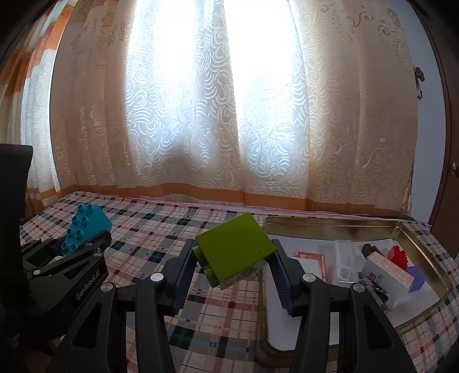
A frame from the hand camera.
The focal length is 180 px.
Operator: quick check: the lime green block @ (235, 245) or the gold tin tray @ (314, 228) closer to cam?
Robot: The lime green block.
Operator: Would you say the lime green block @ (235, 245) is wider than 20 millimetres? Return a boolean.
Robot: True
